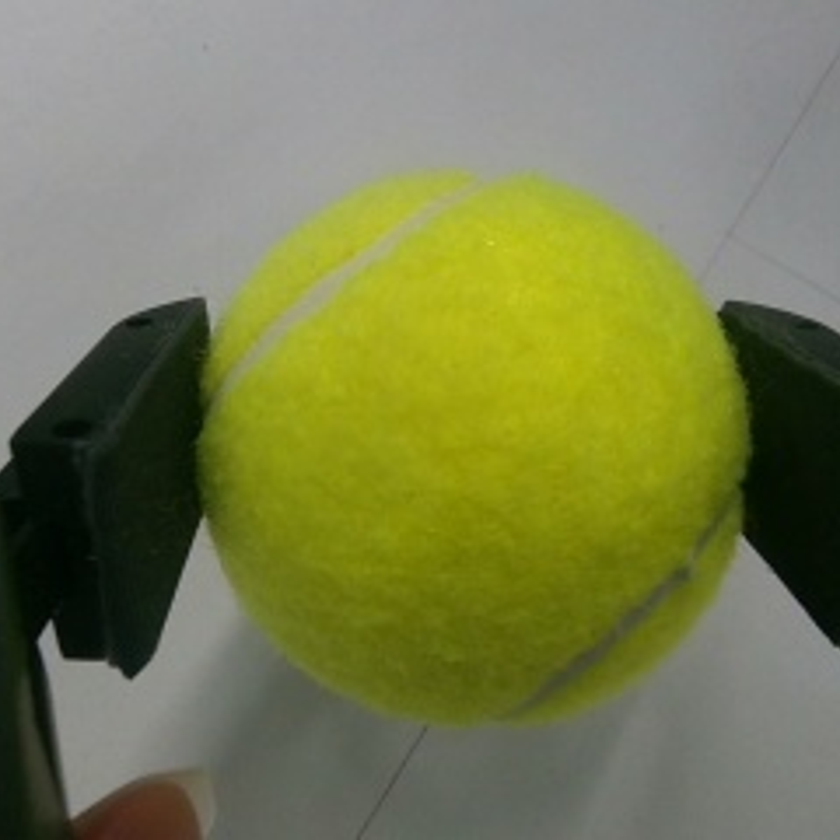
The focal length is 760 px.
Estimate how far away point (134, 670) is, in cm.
8.3
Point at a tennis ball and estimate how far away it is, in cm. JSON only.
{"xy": [470, 453], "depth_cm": 7.9}
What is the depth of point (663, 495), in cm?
8.3
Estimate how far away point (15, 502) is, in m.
0.077
